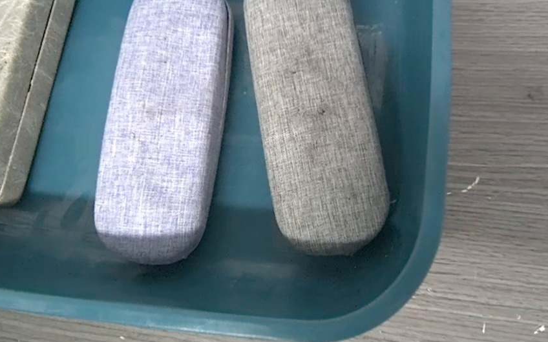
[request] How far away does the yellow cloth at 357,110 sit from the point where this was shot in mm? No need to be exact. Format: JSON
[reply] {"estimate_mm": null}
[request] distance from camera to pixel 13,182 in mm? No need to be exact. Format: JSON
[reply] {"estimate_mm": 272}
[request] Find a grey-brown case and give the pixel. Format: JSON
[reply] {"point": [314, 106]}
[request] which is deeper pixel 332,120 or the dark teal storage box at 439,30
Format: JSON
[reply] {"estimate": "pixel 332,120"}
